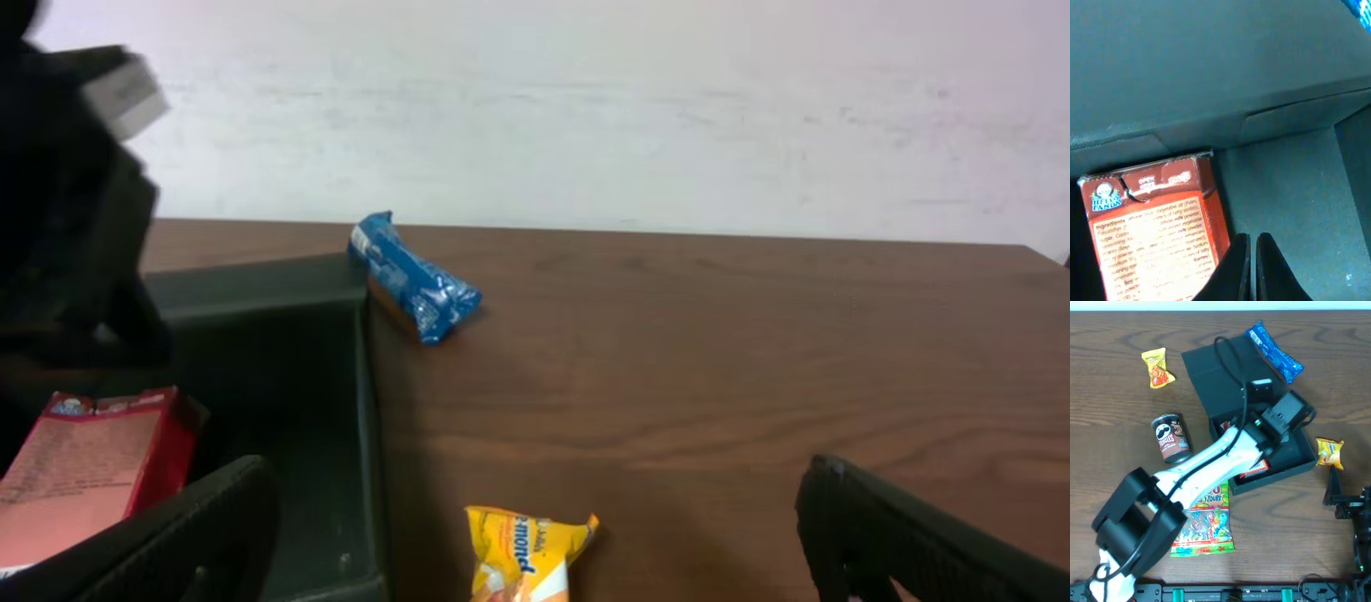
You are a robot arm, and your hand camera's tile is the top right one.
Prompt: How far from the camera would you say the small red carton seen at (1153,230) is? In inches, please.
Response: Around 5.6in

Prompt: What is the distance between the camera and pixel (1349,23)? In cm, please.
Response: Around 13.5cm

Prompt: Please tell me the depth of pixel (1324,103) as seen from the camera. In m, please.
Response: Around 0.126m

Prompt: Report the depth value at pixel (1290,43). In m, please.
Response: Around 0.129m

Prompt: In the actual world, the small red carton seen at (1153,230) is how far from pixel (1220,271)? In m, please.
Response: Around 0.084m

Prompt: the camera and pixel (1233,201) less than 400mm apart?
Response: Yep

